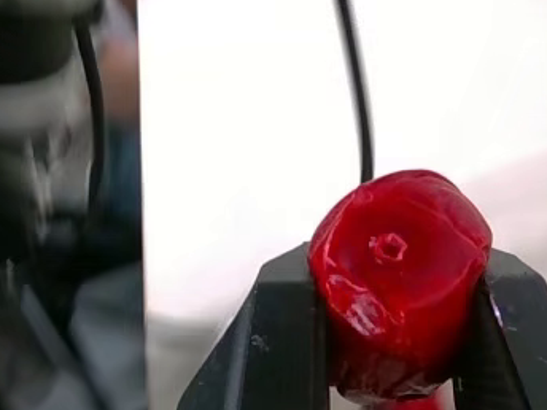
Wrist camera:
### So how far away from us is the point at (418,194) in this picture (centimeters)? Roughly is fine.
8 cm

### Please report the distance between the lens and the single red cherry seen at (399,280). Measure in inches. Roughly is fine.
3 in

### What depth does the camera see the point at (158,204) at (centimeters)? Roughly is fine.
39 cm

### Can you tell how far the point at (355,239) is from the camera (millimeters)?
78 mm

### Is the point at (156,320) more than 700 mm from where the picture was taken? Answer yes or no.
no

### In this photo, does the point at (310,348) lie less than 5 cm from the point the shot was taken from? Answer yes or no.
no

